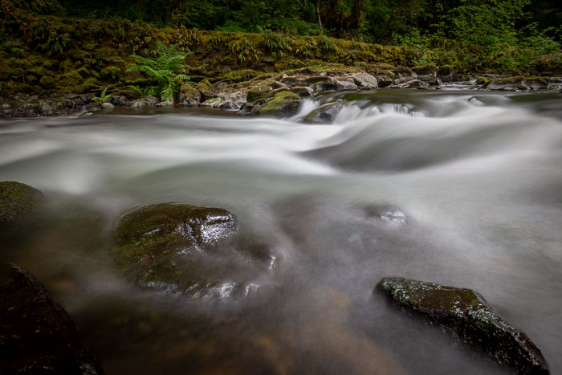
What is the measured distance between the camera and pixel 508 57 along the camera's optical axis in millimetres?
14453

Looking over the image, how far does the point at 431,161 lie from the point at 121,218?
11.8ft

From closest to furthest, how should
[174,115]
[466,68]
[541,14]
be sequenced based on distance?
[174,115] < [466,68] < [541,14]

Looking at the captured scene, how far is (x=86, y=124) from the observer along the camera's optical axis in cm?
668

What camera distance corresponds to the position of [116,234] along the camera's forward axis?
211cm

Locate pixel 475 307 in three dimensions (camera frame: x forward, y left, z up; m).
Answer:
(1.32, -0.88, -0.55)

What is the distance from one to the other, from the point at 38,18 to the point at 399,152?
13273 millimetres

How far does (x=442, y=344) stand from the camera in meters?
1.30

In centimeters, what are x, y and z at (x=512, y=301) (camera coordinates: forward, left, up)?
(155, -124, -61)

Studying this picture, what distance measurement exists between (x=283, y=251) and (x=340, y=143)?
11.9 feet

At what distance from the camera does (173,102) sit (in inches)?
393

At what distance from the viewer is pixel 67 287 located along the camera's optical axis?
1705 mm

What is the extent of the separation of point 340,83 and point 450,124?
19.7 ft

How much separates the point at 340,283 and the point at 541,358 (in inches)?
36.1

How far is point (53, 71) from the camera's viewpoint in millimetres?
9711

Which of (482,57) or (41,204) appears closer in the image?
(41,204)

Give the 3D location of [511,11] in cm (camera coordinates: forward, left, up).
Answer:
(1664, -1323, 1008)

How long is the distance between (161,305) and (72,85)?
11.1 meters

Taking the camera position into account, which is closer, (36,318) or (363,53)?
(36,318)

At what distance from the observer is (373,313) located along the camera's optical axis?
4.98 feet

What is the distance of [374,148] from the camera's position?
4.55 metres

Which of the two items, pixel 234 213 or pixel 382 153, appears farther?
pixel 382 153

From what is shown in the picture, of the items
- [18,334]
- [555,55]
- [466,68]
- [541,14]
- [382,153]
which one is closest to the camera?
[18,334]
